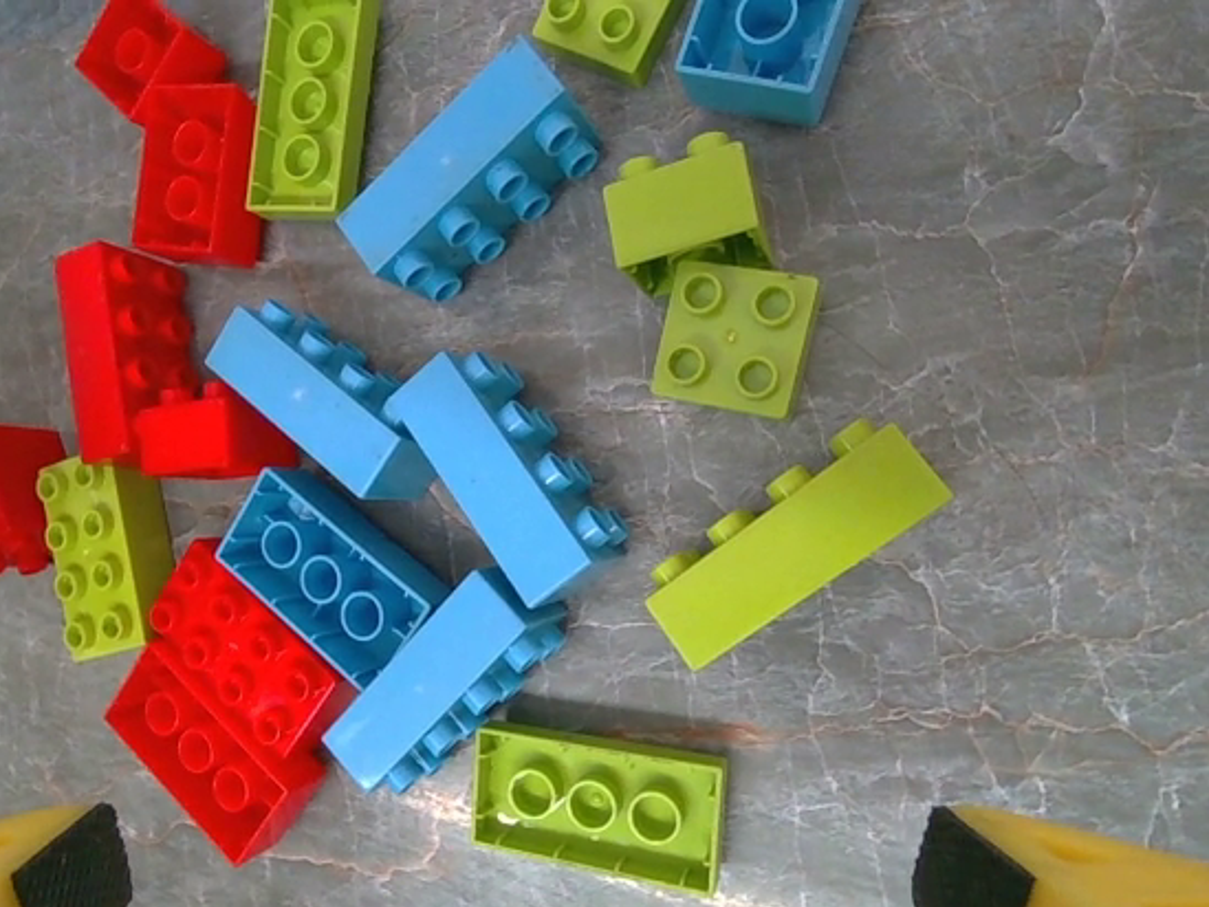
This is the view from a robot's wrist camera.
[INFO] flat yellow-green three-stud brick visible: Yes
